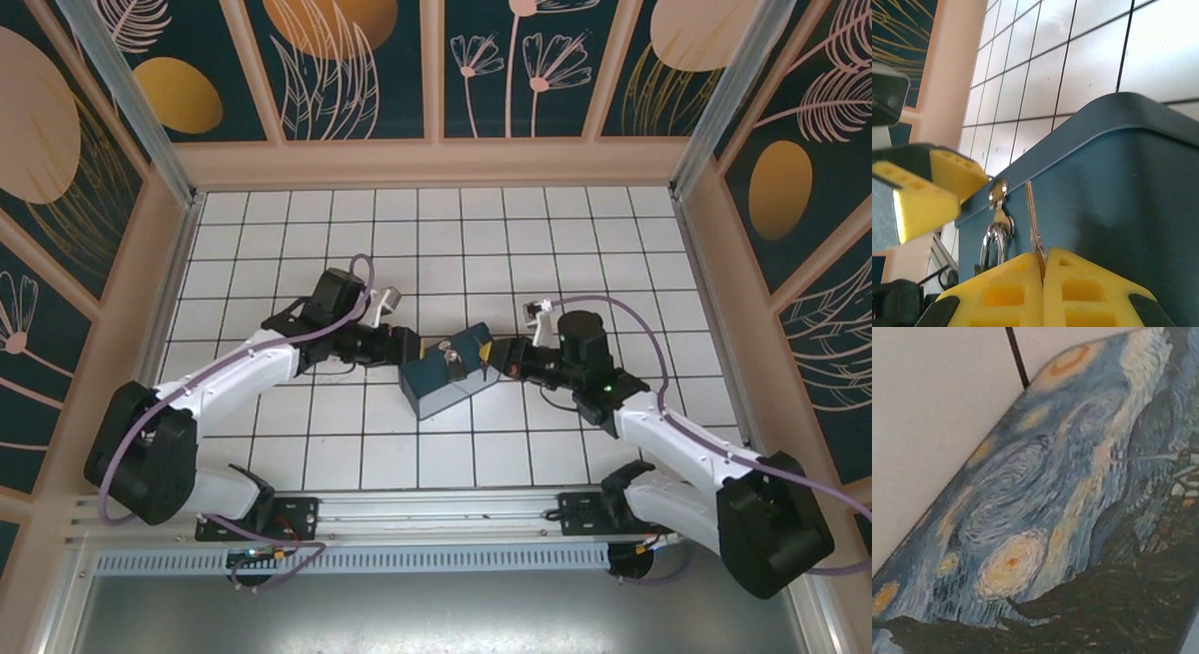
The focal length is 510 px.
3D distance between the point at (937, 549) and the box @ (1078, 524) (m): 0.058
the box @ (1078, 524) compared to the point at (1190, 595), nearer: point at (1190, 595)
direct distance the point at (1041, 631)–the point at (995, 553) (m): 0.040
nearer to lens (the point at (995, 553) / the point at (1041, 631)): point at (1041, 631)
measured depth of the point at (937, 549) (m): 0.173
farther-by the point at (891, 487) vs the point at (1040, 578) (m): 0.066
distance from camera to the point at (1177, 530) (m): 0.111
spatial distance the point at (1040, 578) to the point at (891, 487) (m): 0.088
